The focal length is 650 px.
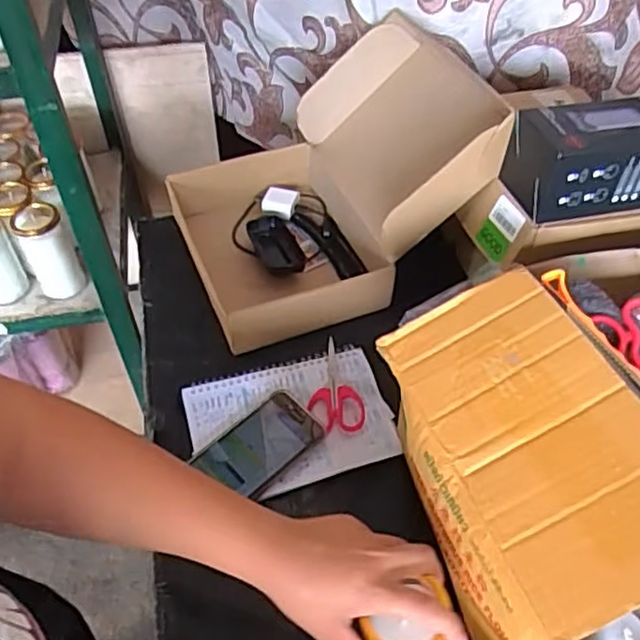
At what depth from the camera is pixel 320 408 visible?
70.6 cm

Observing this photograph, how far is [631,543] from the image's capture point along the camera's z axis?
43.1 cm

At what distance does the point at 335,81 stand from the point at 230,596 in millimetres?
660

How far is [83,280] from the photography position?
106.9 cm

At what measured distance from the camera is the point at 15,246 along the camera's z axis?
979 mm

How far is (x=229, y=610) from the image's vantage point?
1.918 ft

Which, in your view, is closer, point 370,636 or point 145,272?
point 370,636

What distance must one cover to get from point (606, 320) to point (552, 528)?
19.7 centimetres

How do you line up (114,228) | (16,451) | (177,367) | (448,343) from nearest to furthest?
(16,451), (448,343), (177,367), (114,228)

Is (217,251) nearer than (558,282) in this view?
No

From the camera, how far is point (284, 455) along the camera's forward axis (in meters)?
0.673

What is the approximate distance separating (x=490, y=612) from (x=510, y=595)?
3.9 centimetres

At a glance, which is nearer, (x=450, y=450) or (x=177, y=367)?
(x=450, y=450)

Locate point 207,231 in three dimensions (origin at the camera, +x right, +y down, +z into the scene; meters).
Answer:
(-0.155, -0.121, 0.900)

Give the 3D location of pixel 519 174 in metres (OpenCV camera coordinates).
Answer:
(0.215, -0.156, 0.701)

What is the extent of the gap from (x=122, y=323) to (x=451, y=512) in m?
0.712

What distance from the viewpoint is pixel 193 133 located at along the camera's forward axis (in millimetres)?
1292

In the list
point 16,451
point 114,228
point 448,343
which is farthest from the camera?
point 114,228

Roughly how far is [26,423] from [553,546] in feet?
1.151

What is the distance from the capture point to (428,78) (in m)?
0.843

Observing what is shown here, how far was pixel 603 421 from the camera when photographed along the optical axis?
482 millimetres

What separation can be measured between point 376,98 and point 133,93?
1.814ft

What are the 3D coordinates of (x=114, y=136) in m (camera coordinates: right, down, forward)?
(-0.397, -0.355, 1.263)
